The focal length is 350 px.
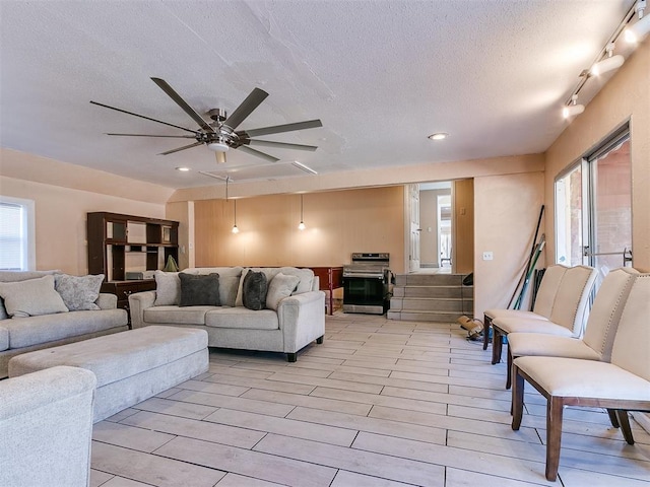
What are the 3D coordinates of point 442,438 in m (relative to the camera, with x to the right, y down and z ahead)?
(0.70, 1.16, 2.05)

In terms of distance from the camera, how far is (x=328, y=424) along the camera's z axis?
224 centimetres

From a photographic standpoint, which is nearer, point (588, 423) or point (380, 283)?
point (588, 423)

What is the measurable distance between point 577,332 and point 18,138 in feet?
18.7

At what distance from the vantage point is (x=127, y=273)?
19.6 feet

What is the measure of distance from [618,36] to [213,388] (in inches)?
147

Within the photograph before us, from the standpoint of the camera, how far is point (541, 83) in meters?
2.69

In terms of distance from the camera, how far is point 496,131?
3766mm

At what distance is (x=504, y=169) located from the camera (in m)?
4.76

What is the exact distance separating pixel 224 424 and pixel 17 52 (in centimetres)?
271

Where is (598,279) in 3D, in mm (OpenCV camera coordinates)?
(2455, 323, 3102)

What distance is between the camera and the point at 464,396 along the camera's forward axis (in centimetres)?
267

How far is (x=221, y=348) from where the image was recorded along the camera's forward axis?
13.5 feet

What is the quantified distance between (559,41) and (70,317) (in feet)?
16.0

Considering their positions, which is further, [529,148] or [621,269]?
[529,148]

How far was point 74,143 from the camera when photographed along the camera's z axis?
4.00 meters

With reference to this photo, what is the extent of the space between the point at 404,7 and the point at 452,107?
1.48m

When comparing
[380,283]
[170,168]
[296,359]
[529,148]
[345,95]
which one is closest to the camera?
[345,95]

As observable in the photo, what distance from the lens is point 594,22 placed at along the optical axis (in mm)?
1972

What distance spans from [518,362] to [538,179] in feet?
11.4

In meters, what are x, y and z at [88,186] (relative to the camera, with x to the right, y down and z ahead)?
(-3.77, -0.92, 5.52)

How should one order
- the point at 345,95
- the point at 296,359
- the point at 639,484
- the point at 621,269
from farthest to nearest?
the point at 296,359 → the point at 345,95 → the point at 621,269 → the point at 639,484

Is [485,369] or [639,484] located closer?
[639,484]
